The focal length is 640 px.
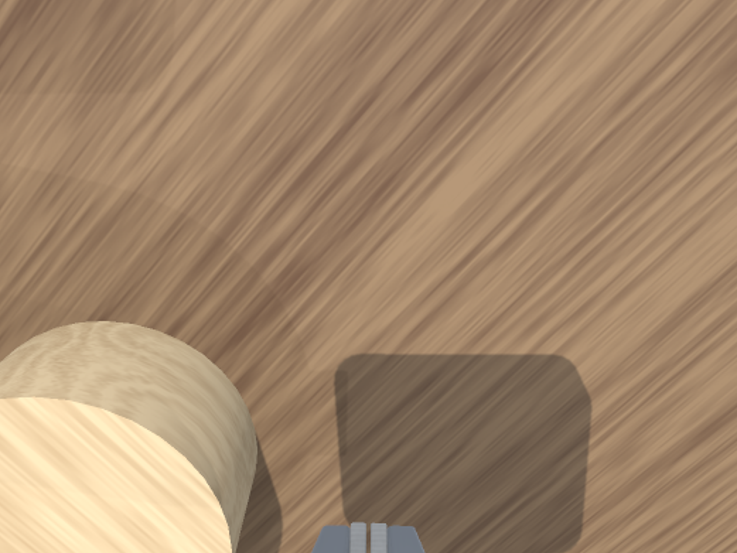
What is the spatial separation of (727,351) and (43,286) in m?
0.137

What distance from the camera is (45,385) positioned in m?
0.101

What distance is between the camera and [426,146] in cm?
11.5

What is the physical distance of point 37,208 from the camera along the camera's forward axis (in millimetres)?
118

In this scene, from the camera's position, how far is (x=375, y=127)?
11.4 centimetres

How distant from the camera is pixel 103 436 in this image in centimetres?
10.0

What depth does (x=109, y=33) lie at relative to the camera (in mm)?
108

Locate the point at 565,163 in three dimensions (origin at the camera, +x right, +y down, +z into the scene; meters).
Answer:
(0.036, -0.021, 0.117)

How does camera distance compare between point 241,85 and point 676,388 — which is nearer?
point 241,85

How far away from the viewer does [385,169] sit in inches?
4.59

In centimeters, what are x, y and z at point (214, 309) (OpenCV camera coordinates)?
(-3.0, 0.6, 12.5)

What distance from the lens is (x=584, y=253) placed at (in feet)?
0.402

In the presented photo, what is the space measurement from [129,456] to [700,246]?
11.0 centimetres

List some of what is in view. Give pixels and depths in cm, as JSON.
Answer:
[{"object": "cylinder", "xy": [86, 485], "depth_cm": 10.3}]

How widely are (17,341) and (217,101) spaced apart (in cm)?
6.3
